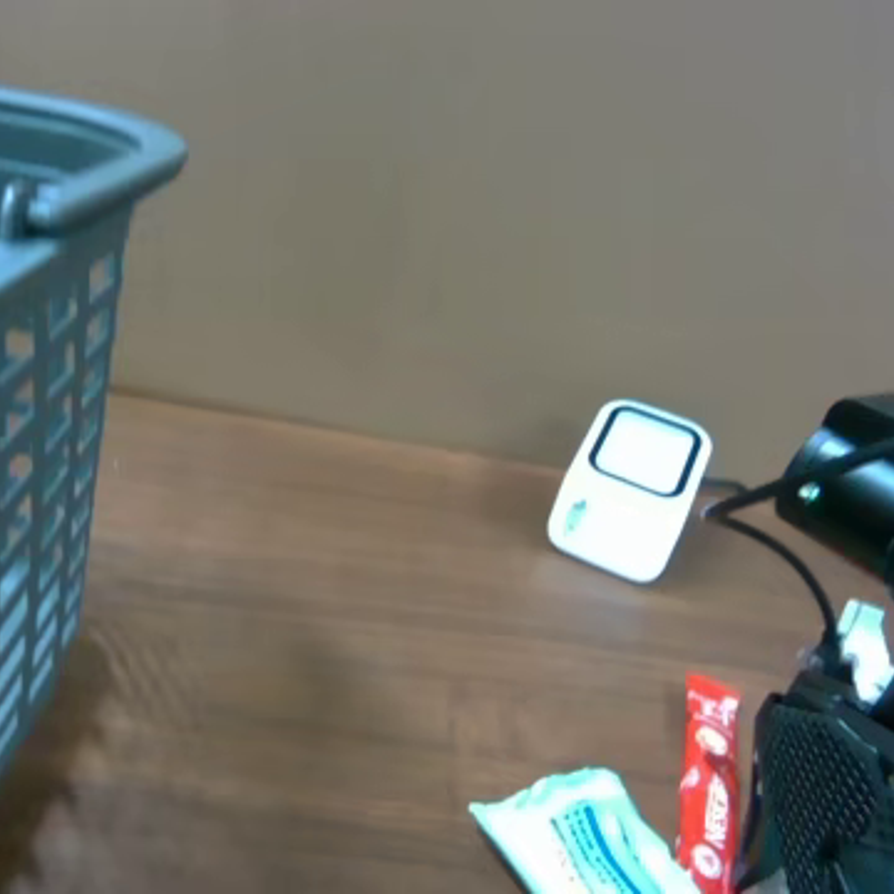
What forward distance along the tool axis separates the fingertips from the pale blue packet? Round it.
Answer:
18 cm
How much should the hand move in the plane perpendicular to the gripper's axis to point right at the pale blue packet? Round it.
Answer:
Right: 9 cm and down: 25 cm
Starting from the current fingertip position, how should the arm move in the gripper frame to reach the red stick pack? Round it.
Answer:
Right: 17 cm, down: 28 cm and forward: 20 cm
